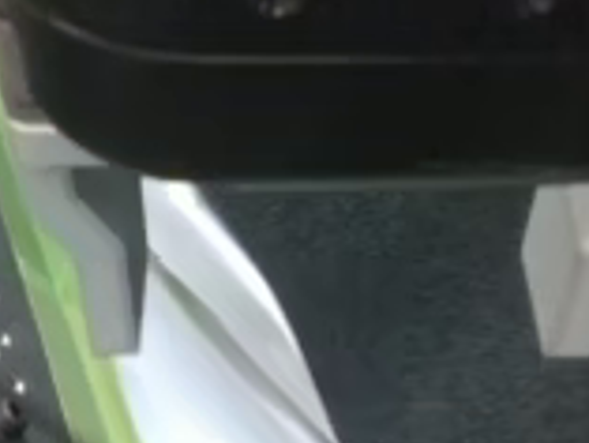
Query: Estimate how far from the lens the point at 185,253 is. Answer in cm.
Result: The point at 185,253 sits about 70.0 centimetres away.
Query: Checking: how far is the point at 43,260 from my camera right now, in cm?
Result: 43.7 centimetres.
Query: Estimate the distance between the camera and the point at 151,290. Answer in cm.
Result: It's 55.4 centimetres away.
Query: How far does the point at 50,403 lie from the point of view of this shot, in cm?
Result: 35.9 centimetres or so.
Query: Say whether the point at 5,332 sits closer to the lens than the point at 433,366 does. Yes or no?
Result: yes
